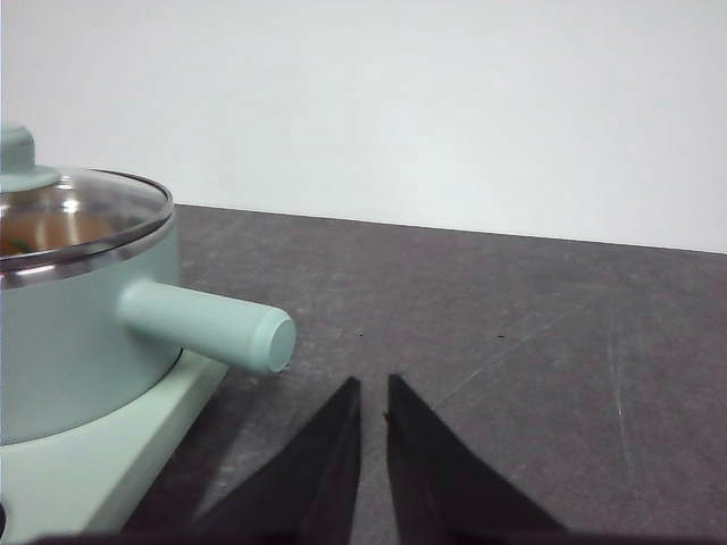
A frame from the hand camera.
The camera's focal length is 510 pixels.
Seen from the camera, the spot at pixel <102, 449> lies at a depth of 241 millimetres.
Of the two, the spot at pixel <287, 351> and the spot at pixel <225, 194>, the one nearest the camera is the spot at pixel <287, 351>.
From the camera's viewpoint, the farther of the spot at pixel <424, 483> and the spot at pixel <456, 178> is the spot at pixel <456, 178>.
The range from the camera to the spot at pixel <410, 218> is 748 millimetres.
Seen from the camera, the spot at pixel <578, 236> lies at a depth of 727 millimetres.
